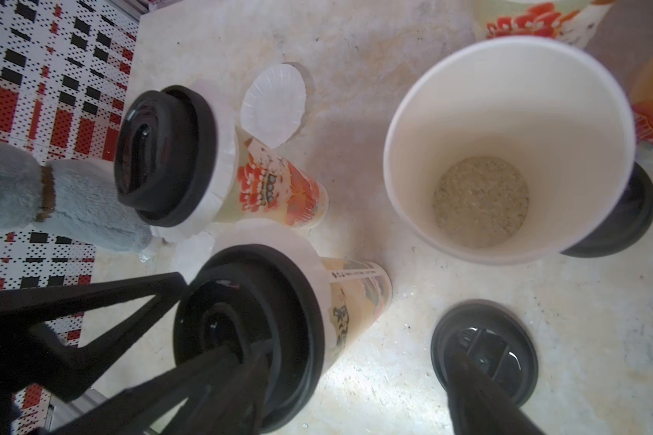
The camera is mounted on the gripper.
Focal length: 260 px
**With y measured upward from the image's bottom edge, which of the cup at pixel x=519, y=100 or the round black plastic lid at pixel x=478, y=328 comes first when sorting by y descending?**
The cup.

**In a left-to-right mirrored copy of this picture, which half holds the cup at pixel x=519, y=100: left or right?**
Left.

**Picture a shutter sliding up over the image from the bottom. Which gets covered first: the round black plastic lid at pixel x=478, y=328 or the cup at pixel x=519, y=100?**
The round black plastic lid.

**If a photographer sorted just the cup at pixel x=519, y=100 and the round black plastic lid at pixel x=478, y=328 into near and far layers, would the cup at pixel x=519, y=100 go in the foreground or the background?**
The foreground.

